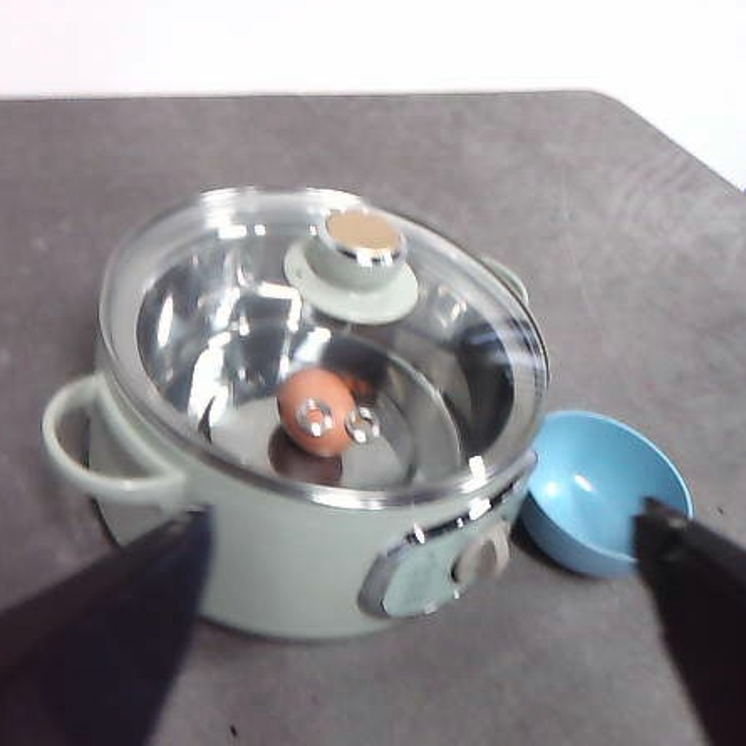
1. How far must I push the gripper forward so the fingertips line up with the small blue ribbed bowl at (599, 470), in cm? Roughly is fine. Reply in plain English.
Looking down the gripper's axis, the fingertips are behind the small blue ribbed bowl at (599, 470) by 36cm.
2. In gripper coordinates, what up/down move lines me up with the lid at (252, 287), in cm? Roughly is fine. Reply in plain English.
In the end effector's frame, the vertical correction needed to align with the lid at (252, 287) is 4cm down.
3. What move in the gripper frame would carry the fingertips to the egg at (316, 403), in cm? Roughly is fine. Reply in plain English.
The TCP reaches the egg at (316, 403) after a tool-frame translation of 6cm left, 9cm down and 28cm forward.
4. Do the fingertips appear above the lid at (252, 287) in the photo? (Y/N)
N.
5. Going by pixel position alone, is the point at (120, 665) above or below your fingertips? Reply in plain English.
The point at (120, 665) appears below the fingertips in the camera image.
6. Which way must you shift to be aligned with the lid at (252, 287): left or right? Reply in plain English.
To bring the tool in line with the lid at (252, 287), nudge it left.
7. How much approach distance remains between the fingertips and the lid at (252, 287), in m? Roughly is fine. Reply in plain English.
Ignoring sideways offset, the lid at (252, 287) is ahead of the fingertips along the approach axis by 0.33m.
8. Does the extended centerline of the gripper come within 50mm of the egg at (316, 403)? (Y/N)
N
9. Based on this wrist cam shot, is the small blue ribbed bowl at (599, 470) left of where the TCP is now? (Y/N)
N
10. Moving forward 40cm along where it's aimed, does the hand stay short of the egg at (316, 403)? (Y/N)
N
